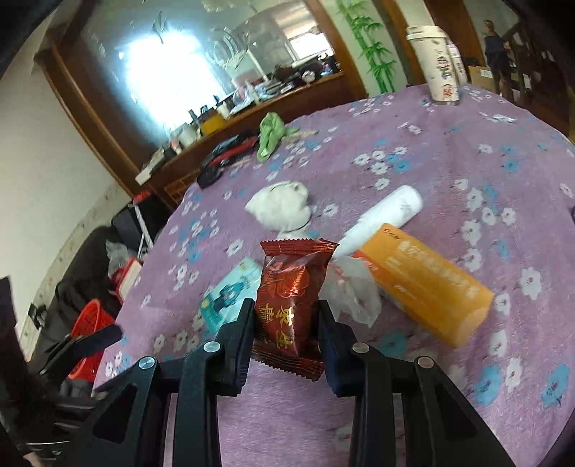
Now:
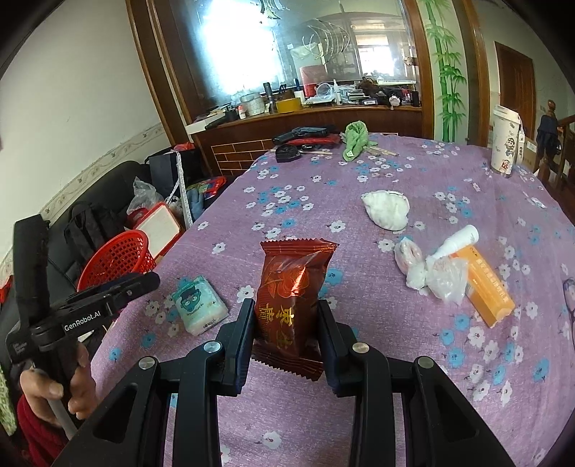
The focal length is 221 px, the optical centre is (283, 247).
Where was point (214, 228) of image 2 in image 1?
[144, 281]
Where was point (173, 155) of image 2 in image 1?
[132, 209]
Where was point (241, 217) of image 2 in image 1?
[163, 264]
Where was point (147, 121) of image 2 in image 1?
[103, 183]
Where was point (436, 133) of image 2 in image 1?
[369, 91]
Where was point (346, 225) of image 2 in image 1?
[244, 242]
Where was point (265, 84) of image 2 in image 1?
[190, 112]
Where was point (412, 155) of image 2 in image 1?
[335, 125]
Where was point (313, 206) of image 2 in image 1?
[219, 229]
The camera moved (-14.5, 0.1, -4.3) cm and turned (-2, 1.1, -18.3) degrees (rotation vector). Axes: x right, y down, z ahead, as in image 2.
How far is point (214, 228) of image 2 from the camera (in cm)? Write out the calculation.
Match in image 1: (144, 281)
Lens distortion: too large to triangulate
Estimated depth ≈ 39.4 cm
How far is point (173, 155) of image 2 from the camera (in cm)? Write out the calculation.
Match in image 1: (132, 209)
Lens distortion: too large to triangulate
Estimated depth ≈ 101.6 cm
